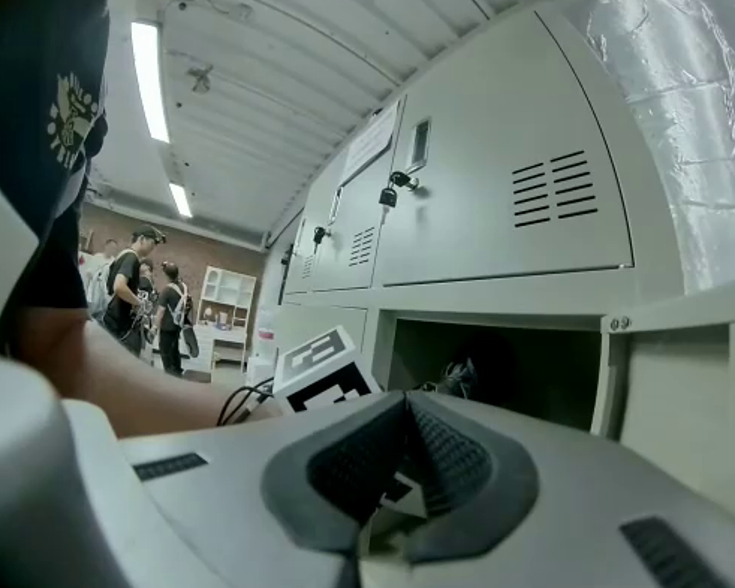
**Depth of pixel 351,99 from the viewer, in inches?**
Approximately 54.0 in.

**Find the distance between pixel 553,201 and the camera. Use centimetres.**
About 12.9 cm from the camera.

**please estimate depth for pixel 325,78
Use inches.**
Somewhere near 47.7 in.

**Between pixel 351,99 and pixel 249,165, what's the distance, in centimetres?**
160.7 cm

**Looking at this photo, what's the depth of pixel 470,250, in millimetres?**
It's about 191 mm away.

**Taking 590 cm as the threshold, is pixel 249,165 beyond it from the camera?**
no

